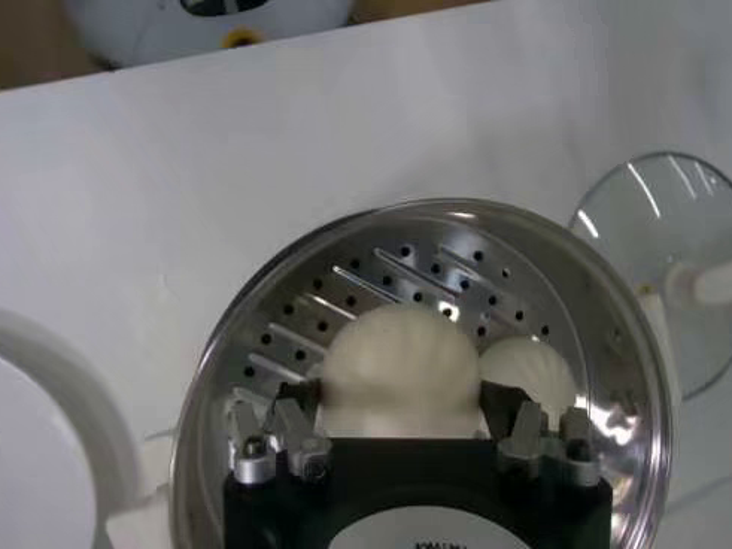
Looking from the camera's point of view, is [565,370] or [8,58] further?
[8,58]

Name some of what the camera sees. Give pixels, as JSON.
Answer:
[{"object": "smooth cream-white dough bun", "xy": [398, 369]}]

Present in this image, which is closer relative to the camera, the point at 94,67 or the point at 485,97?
the point at 485,97

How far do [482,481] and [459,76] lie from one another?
1.434 ft

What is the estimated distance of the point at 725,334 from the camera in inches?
23.05

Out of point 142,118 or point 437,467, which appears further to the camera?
point 142,118

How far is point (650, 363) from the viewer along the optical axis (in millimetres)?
308

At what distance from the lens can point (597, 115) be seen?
53.4 centimetres

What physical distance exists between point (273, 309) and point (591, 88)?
43.7cm

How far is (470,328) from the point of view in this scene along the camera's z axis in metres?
0.345

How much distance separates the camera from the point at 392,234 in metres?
0.325

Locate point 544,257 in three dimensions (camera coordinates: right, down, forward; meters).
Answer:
(0.123, -0.012, 0.335)

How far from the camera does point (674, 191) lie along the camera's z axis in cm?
56.2

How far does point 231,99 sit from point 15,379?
0.948 ft

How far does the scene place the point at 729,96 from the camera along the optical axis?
577 mm

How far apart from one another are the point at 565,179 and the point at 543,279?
0.725ft

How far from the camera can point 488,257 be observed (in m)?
0.346

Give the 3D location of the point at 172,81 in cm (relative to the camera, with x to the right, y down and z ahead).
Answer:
(-16.7, -16.7, 43.1)
